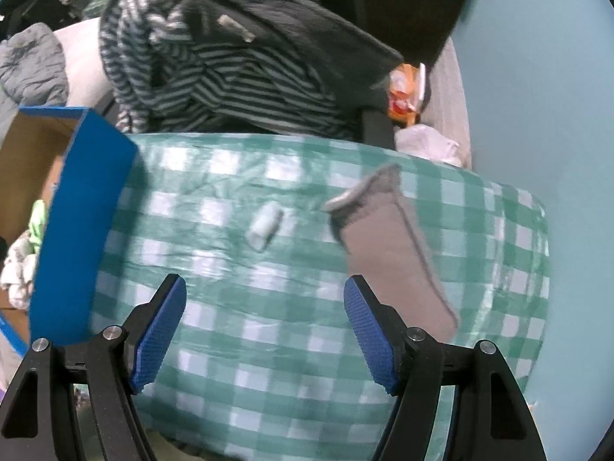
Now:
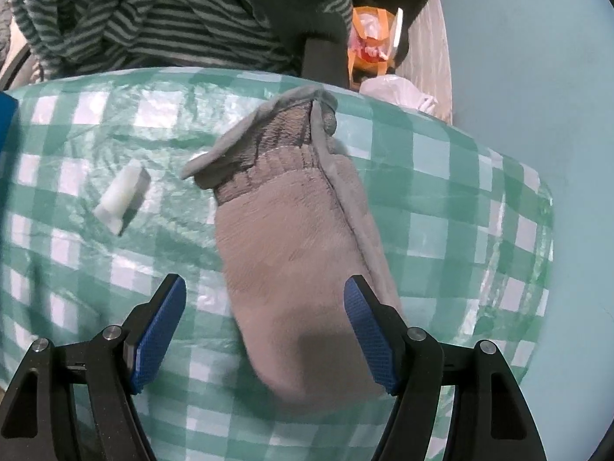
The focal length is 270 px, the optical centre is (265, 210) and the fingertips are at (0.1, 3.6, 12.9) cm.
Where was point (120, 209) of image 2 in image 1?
[267, 234]
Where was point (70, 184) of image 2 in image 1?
[215, 217]
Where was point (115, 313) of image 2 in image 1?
[254, 308]
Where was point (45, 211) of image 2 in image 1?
[185, 236]
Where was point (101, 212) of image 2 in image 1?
[252, 236]
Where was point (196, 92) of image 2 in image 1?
[307, 157]
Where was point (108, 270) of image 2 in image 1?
[249, 277]
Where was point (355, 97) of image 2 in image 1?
[404, 158]
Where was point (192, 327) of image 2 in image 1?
[312, 311]
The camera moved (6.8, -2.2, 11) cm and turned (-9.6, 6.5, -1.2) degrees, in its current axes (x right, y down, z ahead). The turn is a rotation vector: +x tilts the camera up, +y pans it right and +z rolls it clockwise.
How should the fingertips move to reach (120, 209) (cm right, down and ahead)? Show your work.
Same point in image 1: (267, 234)
Lens distortion: too large to triangulate
Depth ~ 16.8 cm
Right of the camera ~ -10.1 cm
Down from the camera ~ -0.1 cm
Offset = (right, down, depth) - fingertips = (-10.1, -0.1, 16.8) - (0.1, 3.6, 12.9) = (-10.2, -3.7, 3.9) cm
If I closed now, would that point be between the fingertips? no
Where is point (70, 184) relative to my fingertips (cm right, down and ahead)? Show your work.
Same point in image 1: (215, 217)
Lens distortion: too large to triangulate
Depth ~ 17.9 cm
Right of the camera ~ -16.0 cm
Down from the camera ~ -2.1 cm
Offset = (right, down, depth) - fingertips = (-16.0, -2.1, 17.9) - (0.1, 3.6, 12.9) = (-16.1, -5.7, 5.0) cm
If I closed now, would that point be between the fingertips? no
